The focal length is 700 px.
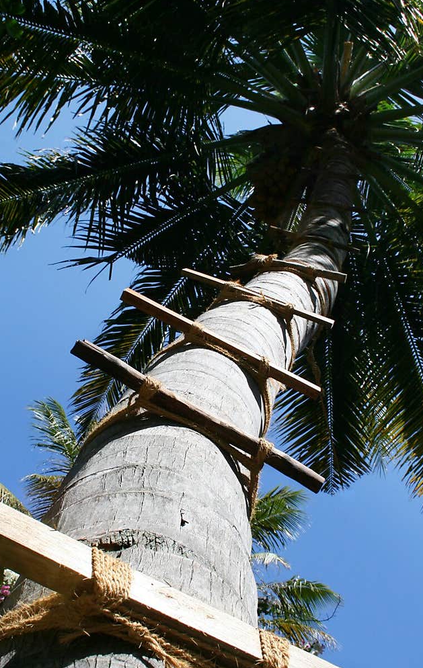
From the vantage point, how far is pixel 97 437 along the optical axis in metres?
2.12

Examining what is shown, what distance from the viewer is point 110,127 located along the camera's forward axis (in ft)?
20.4

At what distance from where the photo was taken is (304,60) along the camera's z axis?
21.5 ft

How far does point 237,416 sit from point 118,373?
16.5 inches

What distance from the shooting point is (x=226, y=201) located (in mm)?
7253

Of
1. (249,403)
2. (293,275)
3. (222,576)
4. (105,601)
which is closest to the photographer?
(105,601)

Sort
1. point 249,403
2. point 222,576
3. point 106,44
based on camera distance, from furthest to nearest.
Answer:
point 106,44
point 249,403
point 222,576

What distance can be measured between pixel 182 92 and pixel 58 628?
4.80m

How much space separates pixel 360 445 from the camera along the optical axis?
6.90 m

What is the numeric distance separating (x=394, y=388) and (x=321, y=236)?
8.27 ft

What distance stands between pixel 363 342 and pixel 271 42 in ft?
9.67

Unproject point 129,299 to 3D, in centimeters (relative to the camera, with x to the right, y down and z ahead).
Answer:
(-36, -15, 308)

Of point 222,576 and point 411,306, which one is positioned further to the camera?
point 411,306

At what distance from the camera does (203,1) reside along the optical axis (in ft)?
16.9

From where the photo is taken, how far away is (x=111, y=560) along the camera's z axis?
132 centimetres

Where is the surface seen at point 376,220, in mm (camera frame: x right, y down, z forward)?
(1690, -1163, 7264)

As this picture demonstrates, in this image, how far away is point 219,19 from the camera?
16.9 feet

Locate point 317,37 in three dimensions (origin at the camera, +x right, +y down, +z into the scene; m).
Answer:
(1.08, -3.02, 7.27)

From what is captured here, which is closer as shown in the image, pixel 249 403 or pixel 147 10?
pixel 249 403

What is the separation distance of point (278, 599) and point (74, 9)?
8.57 metres

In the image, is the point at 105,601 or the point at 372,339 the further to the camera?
the point at 372,339

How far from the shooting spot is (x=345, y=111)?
18.9 ft

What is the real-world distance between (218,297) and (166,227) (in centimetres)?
332
